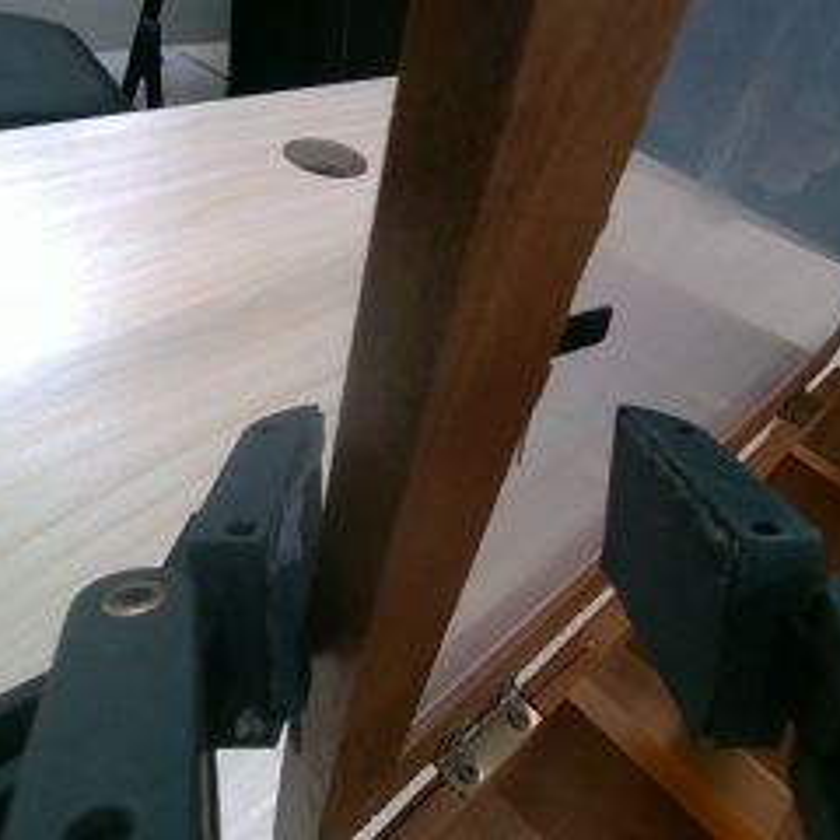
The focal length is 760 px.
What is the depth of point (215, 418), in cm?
26.3
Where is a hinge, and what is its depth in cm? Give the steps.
Position in the image: (481, 743)
Opposite edges: (447, 779), (526, 700)
Apparent size = √((526 − 447)² + (779 − 700)²) = 112 px
Physical size ≈ 2.1 cm
Distance from the camera = focal length × physical size ÷ apparent size = 760 × 2.1 ÷ 112 = 14.2 cm
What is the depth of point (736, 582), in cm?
6.9
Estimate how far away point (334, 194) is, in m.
0.41
